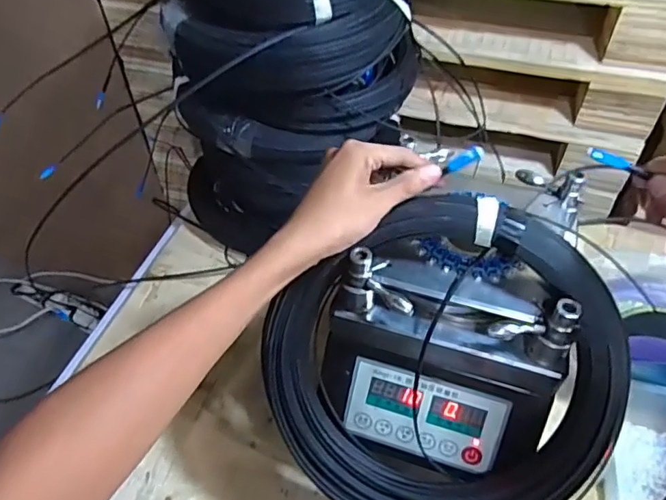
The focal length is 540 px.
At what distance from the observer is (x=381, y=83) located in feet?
2.429

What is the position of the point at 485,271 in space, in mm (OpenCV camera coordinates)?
(139, 19, 492)

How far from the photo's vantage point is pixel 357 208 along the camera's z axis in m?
0.422

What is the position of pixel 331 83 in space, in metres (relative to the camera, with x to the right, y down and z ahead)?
(-0.001, -0.212, 0.692)

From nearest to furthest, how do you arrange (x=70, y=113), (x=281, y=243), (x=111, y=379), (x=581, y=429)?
(x=111, y=379) < (x=281, y=243) < (x=581, y=429) < (x=70, y=113)

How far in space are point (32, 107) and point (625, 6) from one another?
66.11 inches

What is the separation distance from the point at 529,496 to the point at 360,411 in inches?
6.80

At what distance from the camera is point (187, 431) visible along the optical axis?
66.9cm

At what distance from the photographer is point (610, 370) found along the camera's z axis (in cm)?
43.7

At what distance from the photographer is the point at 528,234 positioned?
0.441 metres

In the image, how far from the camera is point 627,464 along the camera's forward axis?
0.639 m

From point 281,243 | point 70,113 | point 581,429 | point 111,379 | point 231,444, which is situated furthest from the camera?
point 70,113

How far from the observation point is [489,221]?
0.450 m

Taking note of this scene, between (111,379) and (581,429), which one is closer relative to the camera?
(111,379)

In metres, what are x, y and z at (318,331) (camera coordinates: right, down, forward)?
(-0.014, 0.081, 0.534)

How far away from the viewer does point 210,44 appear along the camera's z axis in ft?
2.281

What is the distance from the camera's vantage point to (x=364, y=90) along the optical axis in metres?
0.727

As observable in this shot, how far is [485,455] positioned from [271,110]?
1.608ft

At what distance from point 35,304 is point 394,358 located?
5.277 ft

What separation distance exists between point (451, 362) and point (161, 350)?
0.919 feet

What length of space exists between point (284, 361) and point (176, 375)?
0.487 feet

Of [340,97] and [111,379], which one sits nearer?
[111,379]

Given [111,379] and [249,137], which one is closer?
[111,379]
